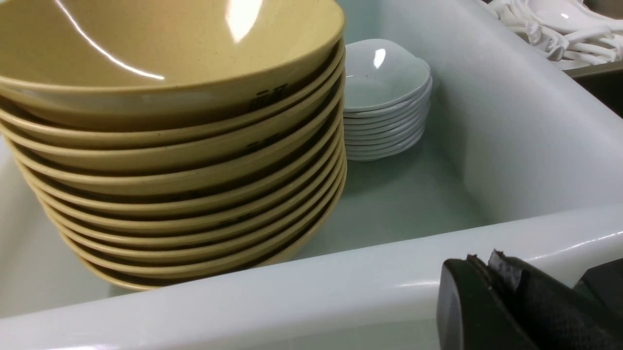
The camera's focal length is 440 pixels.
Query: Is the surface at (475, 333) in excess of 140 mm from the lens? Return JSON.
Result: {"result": false}
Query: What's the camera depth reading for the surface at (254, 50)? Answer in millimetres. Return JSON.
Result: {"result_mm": 328}
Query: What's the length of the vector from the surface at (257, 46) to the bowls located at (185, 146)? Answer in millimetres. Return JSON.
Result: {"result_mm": 146}
